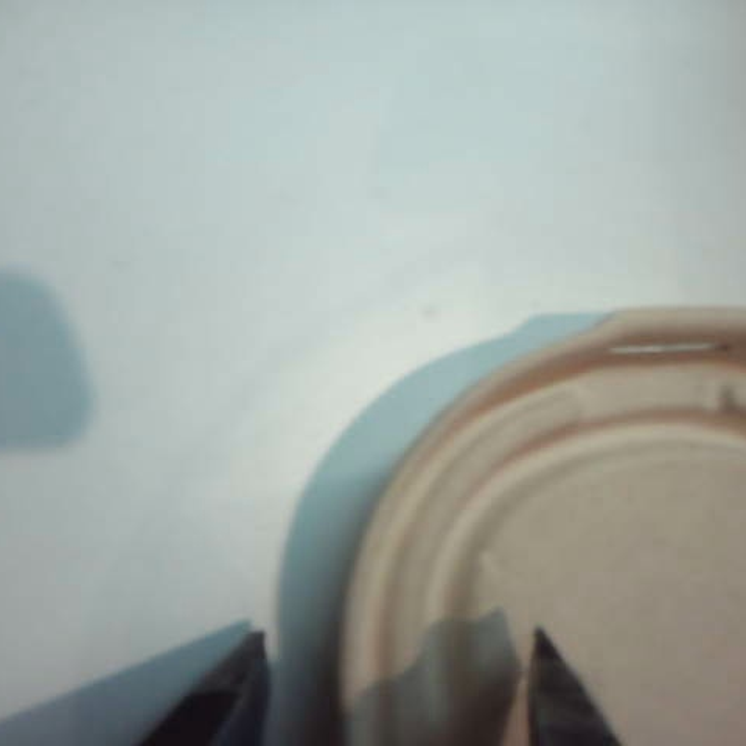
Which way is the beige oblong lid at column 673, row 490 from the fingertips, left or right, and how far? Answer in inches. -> 1.9 inches right
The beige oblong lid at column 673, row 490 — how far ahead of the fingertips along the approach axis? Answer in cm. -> 4.1 centimeters
